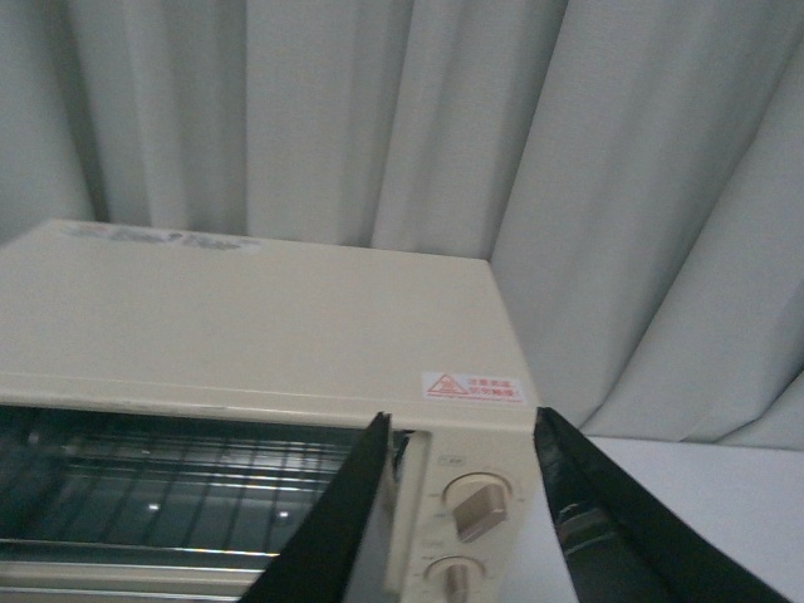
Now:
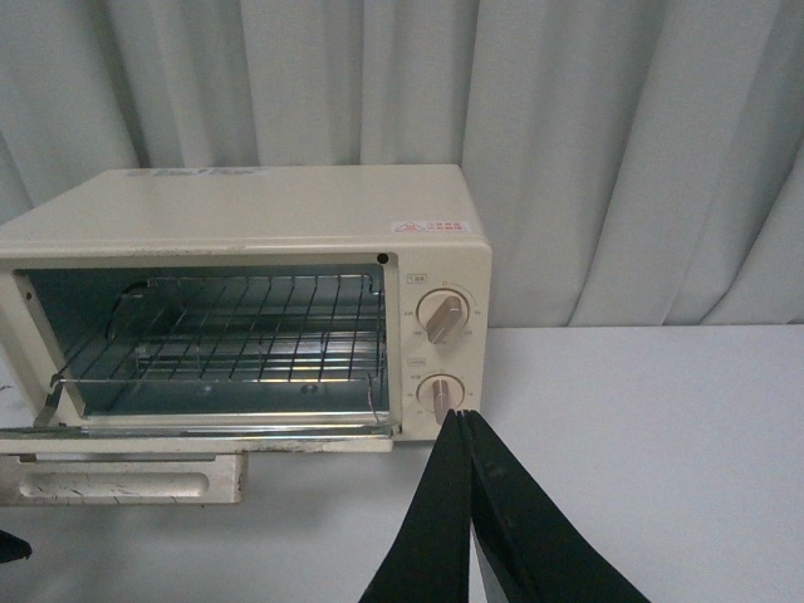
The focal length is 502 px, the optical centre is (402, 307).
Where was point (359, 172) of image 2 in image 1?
[373, 263]
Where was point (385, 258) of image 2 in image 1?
[413, 431]
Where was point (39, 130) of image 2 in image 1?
out of view
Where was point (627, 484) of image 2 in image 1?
out of view
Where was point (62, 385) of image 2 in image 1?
out of view
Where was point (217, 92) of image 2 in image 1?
[205, 141]
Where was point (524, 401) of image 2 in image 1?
[534, 543]
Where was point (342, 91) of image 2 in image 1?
[362, 161]
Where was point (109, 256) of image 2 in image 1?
[27, 403]
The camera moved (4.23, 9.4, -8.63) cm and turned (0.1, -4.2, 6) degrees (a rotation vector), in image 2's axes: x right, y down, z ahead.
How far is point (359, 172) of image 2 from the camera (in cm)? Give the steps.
In image 1: (373, 263)
Lens distortion: small
Corrected for the turn = (373, 263) rotated by (-0.1, 4.2, -6) degrees = (405, 265)
Disparity in y = 265 - 172 = 93 px
Pixels from centre = 265 - 307 = -42 px
Depth = (focal length * move down - pixels from centre * move ahead) / disparity = (502 * 9.4 - (-42) * (-8.63)) / 93 = (4718.8 - 362.46) / 93 = 4356.34 / 93 = 46.8 cm
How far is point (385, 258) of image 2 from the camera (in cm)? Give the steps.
In image 1: (413, 431)
Lens distortion: small
Corrected for the turn = (413, 431) rotated by (-0.1, 4.2, -6) degrees = (463, 429)
Disparity in y = 429 - 258 = 171 px
Pixels from centre = 429 - 307 = 122 px
Depth = (focal length * move down - pixels from centre * move ahead) / disparity = (502 * 9.4 - 122 * (-8.63)) / 171 = (4718.8 - (-1052.86)) / 171 = 5771.66 / 171 = 33.8 cm
